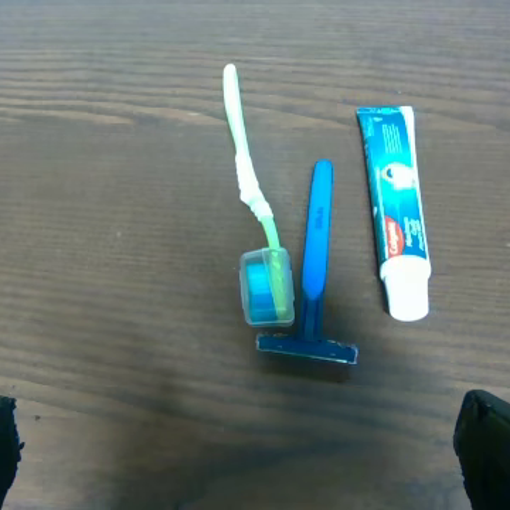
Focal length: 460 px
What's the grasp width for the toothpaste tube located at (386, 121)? Something like 0.021 m.
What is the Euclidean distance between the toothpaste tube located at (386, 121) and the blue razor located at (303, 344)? Estimated: 0.141 m.
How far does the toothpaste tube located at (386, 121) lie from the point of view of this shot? 0.256 m.
